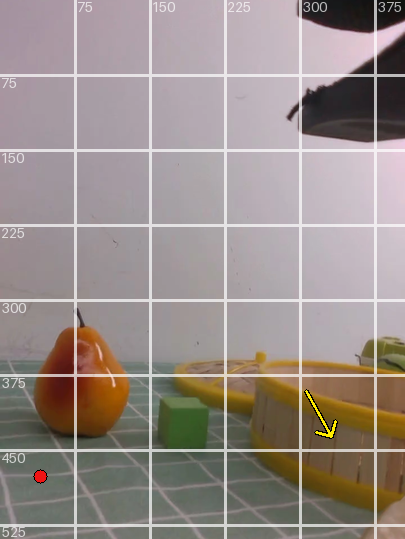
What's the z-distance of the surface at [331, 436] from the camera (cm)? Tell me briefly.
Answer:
The surface at [331, 436] sits about 38.5 centimeters away.
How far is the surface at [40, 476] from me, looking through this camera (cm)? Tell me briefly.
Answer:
Roughly 35.7 centimeters from the viewpoint.
